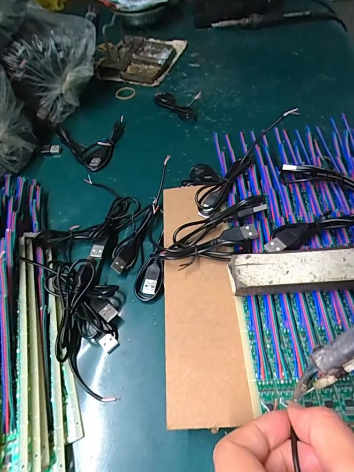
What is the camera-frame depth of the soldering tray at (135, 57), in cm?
52.4
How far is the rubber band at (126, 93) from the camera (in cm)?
47.9
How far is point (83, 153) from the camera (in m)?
0.393
